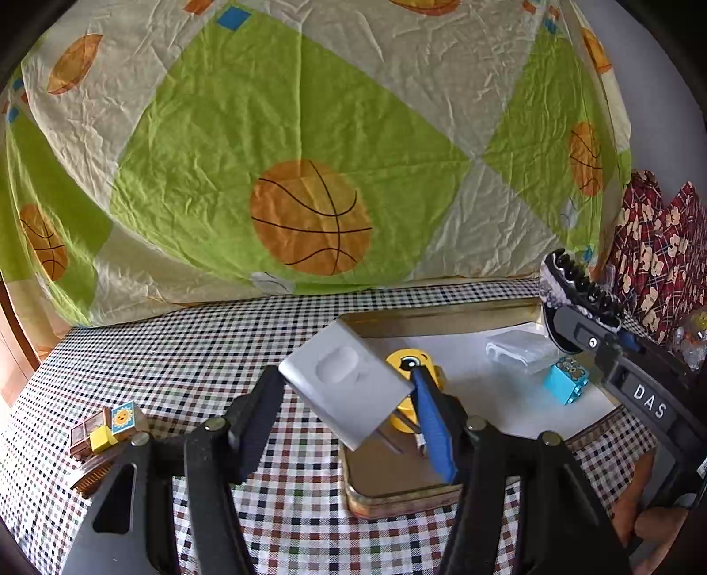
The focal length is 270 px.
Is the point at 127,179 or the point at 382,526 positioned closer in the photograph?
the point at 382,526

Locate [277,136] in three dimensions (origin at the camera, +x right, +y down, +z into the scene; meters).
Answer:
(-0.081, -0.197, 0.272)

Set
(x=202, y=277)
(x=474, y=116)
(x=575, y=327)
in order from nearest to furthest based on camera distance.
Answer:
(x=575, y=327), (x=474, y=116), (x=202, y=277)

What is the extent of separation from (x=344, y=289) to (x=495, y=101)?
38.7 cm

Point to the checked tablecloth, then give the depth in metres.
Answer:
(199, 345), 0.327 metres

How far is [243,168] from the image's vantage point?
0.930 ft

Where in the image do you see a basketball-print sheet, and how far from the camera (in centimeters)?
(309, 217), 32.9 centimeters

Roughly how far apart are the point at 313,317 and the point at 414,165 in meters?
0.247

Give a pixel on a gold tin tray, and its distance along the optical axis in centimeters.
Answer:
[442,316], 29.8 centimeters

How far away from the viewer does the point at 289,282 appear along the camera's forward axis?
1.297 feet

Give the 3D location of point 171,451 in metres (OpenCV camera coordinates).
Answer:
(-0.054, 0.046, 0.062)

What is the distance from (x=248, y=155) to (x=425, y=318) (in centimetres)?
28.6

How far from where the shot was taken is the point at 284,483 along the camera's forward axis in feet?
0.569

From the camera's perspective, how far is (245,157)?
0.911 feet

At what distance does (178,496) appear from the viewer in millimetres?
148

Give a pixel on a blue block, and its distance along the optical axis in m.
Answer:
(566,383), 0.189 m

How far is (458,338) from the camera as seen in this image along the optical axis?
30.5 cm

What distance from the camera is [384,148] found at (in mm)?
298

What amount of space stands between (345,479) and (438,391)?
9.0 cm

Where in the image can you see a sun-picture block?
[123, 416]

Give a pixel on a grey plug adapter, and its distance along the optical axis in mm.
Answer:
(345, 383), 105 mm

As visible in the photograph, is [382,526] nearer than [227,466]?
No

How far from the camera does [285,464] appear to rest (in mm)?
189
